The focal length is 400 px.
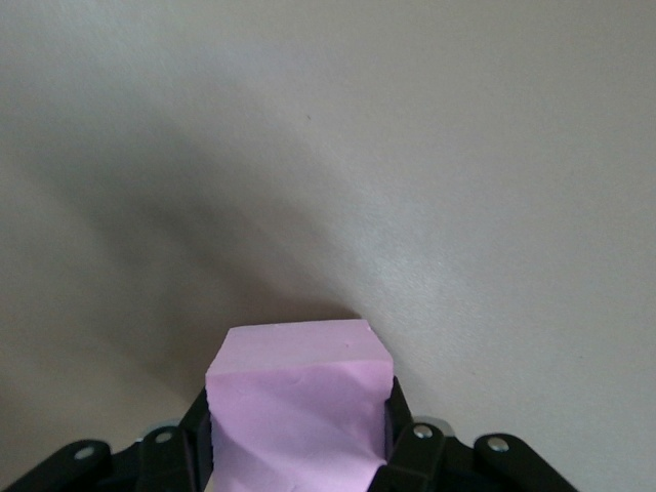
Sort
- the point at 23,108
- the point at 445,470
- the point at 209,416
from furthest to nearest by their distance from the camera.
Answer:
the point at 23,108 → the point at 209,416 → the point at 445,470

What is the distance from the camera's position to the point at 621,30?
189 millimetres

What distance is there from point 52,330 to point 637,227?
11.26 inches

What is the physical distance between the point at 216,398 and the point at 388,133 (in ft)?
0.44

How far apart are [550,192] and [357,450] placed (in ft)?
0.49

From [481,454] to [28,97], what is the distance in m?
0.22

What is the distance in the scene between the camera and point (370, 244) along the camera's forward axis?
0.19 meters

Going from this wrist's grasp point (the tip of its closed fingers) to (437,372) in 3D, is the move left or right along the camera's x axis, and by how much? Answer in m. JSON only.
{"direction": "right", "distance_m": 0.063}

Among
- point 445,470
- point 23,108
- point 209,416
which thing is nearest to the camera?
point 445,470

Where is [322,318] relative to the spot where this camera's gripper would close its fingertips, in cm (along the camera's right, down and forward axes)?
(0.7, -2.6, 2.6)

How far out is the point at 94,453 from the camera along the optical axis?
10.3 centimetres

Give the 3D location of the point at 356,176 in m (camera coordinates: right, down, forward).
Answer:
(0.012, -0.033, 0.185)

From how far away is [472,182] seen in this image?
0.19 metres

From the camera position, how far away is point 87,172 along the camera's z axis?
6.99 inches

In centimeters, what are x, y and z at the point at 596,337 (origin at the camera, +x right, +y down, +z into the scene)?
(13.4, 4.6, 19.9)

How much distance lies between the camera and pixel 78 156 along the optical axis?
6.95 inches

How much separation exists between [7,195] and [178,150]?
7.8 centimetres

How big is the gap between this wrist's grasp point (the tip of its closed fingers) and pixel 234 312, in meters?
0.05

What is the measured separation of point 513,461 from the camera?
98mm

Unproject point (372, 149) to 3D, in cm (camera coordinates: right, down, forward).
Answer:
(2.0, -4.6, 18.5)

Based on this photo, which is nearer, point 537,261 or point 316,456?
point 316,456

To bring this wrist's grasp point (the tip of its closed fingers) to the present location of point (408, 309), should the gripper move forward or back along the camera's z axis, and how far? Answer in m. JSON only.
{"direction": "forward", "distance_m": 0.028}

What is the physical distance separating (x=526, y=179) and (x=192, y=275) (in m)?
0.17

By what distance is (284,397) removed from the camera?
0.14 meters

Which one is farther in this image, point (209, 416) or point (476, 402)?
point (476, 402)

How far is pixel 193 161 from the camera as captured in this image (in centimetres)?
18.0

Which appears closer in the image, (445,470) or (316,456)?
(445,470)
